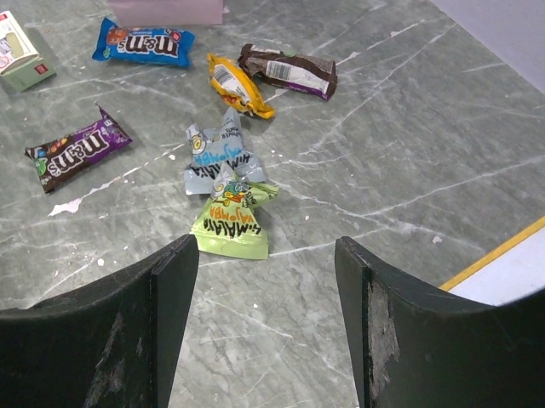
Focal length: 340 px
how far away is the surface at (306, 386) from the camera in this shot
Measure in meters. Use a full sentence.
The surface at (306, 386) has a depth from the camera of 0.306 m.

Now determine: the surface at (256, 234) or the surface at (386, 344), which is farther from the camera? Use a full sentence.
Given the surface at (256, 234) and the surface at (386, 344), the farther one from the lens is the surface at (256, 234).

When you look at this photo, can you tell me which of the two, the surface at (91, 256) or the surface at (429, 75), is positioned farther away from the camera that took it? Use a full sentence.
Of the surface at (91, 256) and the surface at (429, 75), the camera is farther from the surface at (429, 75).

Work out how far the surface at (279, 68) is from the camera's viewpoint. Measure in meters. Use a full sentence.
From where the picture was taken, the surface at (279, 68) is about 0.420 m away.

